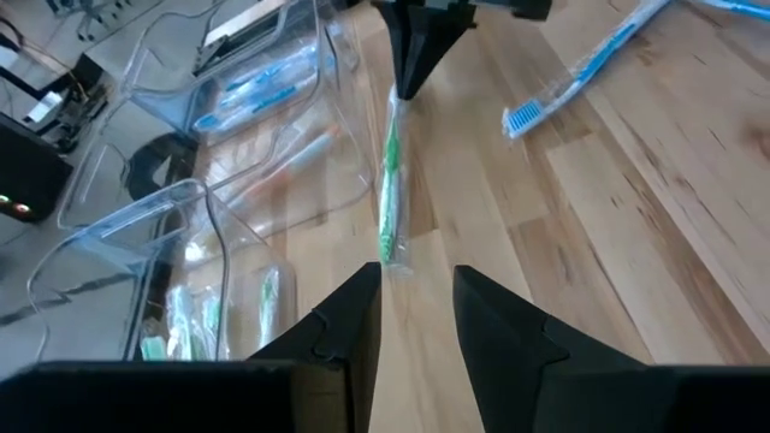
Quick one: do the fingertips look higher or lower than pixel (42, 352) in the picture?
Higher.

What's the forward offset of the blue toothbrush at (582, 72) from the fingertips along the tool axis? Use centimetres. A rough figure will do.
Roughly 21 centimetres.

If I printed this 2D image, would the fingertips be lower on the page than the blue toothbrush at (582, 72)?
Yes.

